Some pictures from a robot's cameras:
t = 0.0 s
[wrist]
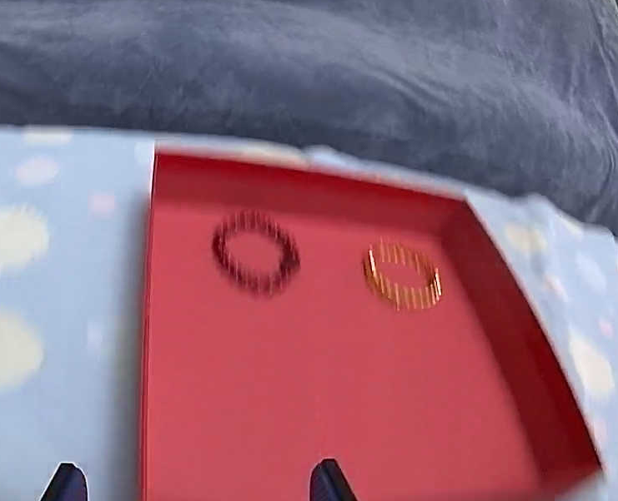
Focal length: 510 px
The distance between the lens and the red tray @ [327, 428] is 10 in.
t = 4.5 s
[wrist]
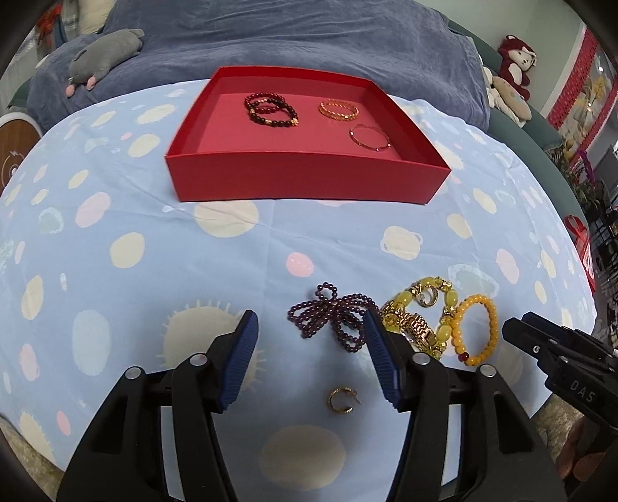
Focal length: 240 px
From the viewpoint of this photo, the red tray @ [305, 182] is 7 in away.
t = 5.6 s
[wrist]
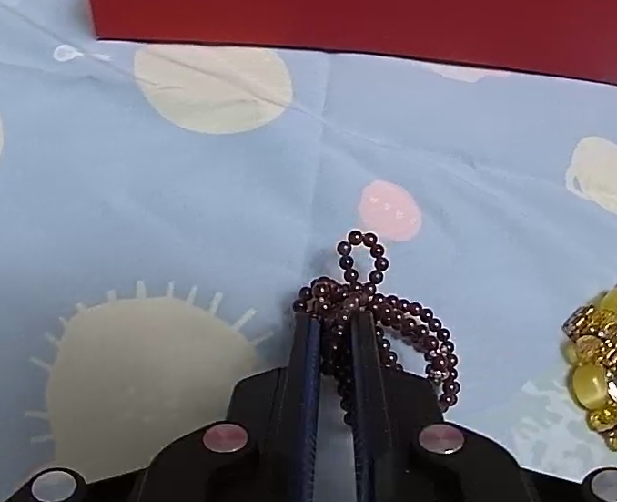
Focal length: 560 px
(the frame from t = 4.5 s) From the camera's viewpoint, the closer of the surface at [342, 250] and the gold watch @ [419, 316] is the gold watch @ [419, 316].
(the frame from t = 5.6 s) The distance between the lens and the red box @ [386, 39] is 7 in.
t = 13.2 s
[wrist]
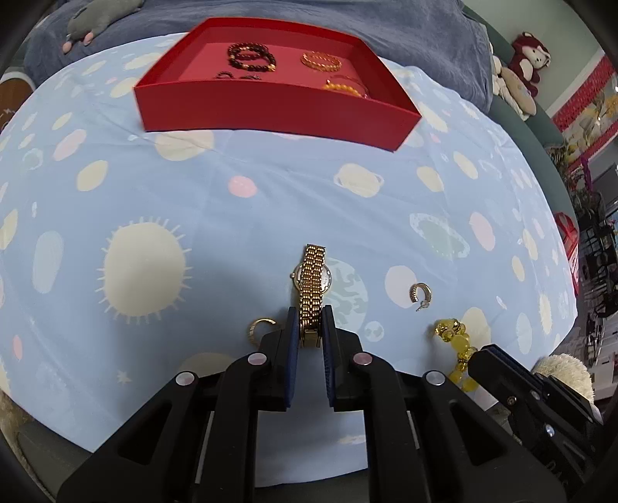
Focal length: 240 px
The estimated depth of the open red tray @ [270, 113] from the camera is 6 in.
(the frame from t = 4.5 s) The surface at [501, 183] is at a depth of 12 in.
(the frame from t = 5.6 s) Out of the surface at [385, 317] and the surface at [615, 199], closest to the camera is the surface at [385, 317].
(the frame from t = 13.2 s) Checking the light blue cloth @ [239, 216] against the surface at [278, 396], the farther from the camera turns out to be the light blue cloth @ [239, 216].
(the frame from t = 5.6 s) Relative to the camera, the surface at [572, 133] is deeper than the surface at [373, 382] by 4 in.
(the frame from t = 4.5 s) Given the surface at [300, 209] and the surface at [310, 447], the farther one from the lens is the surface at [300, 209].
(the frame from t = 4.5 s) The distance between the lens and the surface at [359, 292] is 6 in.
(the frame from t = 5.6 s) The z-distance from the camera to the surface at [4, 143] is 6 in.
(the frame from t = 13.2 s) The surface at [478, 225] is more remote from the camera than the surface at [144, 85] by 3 in.
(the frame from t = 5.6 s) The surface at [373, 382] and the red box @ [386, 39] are 5 in apart.
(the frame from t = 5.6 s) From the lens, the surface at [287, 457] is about 3 in away.
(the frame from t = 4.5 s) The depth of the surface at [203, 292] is 6 in.
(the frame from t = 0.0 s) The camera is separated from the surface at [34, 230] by 12 in.
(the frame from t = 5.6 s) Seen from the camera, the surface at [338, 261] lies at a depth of 6 in.
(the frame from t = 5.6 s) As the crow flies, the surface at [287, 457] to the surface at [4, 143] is 5 in.
